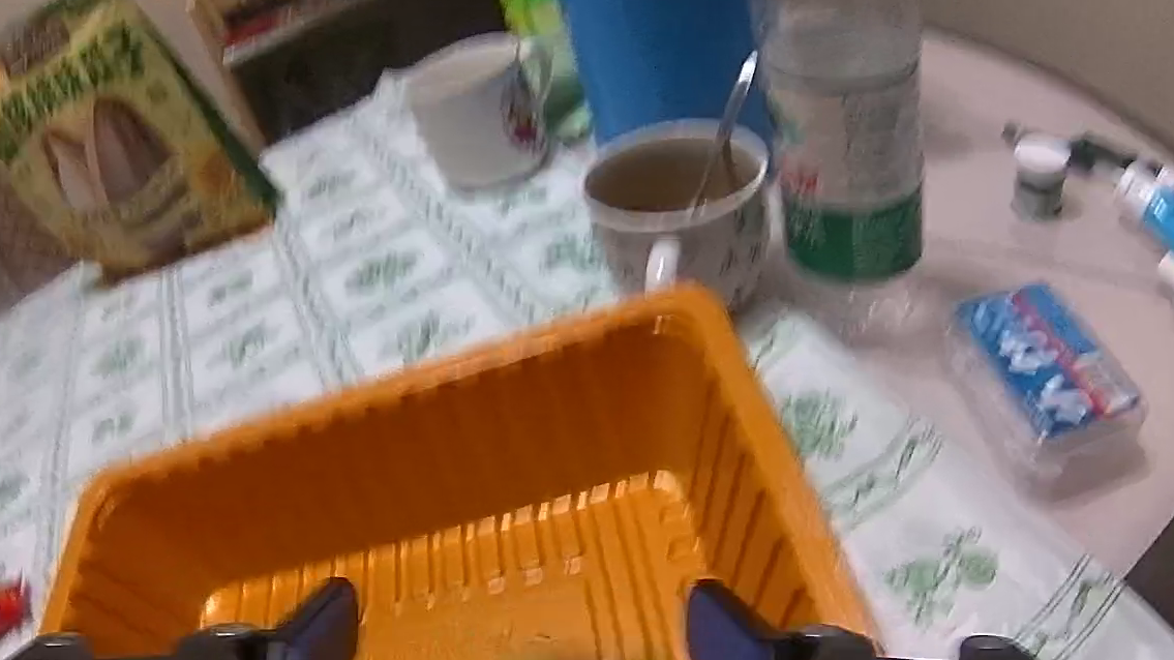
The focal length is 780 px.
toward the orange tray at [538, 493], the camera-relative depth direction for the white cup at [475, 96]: closer
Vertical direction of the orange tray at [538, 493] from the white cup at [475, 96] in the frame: down
